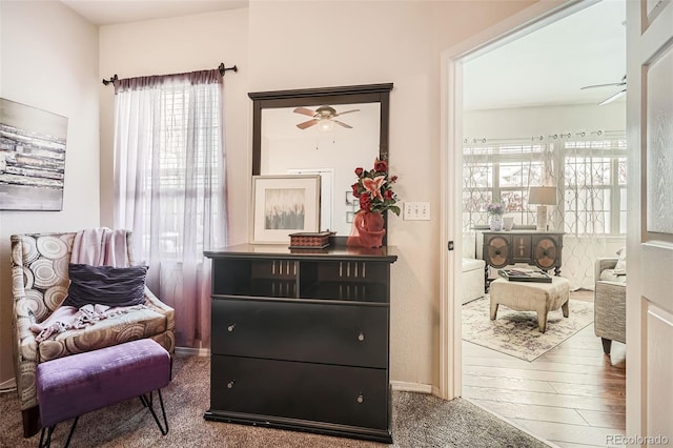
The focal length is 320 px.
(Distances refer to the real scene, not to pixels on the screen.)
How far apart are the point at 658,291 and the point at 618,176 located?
5.03 metres

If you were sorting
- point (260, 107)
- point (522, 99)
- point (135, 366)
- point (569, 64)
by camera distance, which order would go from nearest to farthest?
point (135, 366) < point (260, 107) < point (569, 64) < point (522, 99)

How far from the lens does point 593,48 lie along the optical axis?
10.7 ft

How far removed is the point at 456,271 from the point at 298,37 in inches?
75.3

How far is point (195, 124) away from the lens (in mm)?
2623

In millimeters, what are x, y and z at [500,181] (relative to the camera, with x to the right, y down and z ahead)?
(2568, -669, 5094)

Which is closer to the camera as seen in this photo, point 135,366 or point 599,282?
point 135,366

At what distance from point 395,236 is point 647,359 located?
4.42 ft

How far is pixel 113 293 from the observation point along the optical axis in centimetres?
221

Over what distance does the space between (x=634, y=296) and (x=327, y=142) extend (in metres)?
1.74

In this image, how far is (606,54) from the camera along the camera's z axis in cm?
335

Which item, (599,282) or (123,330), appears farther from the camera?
(599,282)

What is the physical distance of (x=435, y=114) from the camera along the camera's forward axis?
6.82 feet

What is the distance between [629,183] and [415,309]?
1.37 meters

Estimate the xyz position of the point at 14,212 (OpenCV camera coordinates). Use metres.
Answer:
(-2.17, -0.07, 2.19)

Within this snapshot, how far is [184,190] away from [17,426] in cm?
169

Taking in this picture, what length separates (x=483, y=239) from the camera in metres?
4.79

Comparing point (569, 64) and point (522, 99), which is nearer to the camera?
point (569, 64)

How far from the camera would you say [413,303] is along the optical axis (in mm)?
2141

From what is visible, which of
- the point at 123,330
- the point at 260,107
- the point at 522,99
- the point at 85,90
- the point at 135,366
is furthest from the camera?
the point at 522,99

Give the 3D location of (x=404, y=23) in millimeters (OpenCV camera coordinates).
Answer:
(444, -1311, 2123)

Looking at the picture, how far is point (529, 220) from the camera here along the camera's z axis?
5.00m

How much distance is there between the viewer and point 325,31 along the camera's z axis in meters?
2.22
